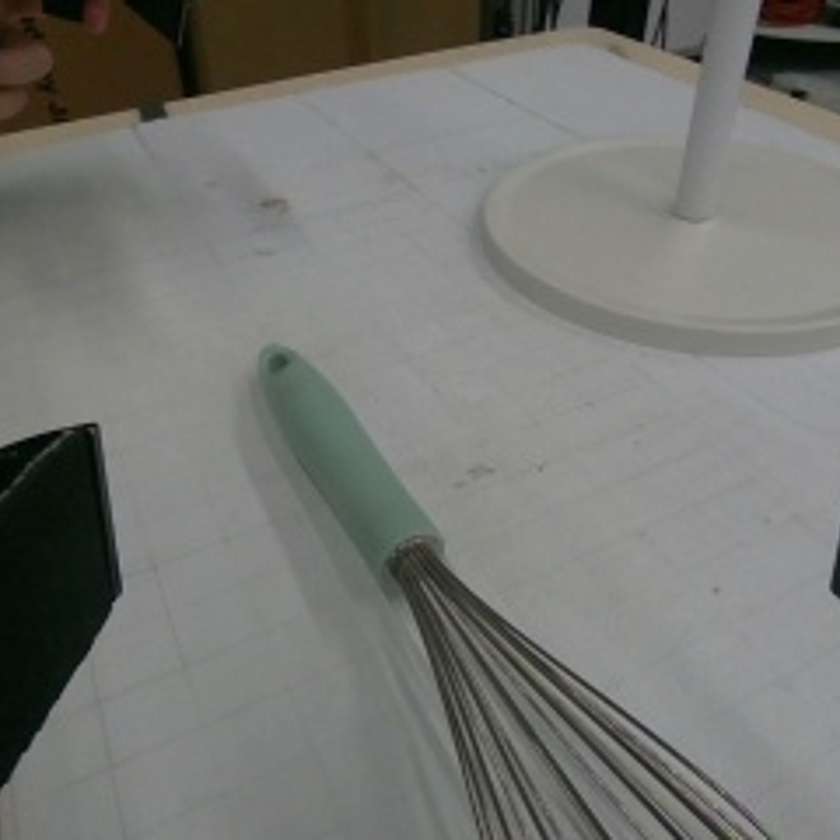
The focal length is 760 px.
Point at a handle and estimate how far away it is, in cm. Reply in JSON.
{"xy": [383, 519], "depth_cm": 21.6}
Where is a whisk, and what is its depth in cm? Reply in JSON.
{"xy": [575, 775], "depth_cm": 18.4}
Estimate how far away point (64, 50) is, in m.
1.661
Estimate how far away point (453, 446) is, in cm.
27.4
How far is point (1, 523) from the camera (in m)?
0.069
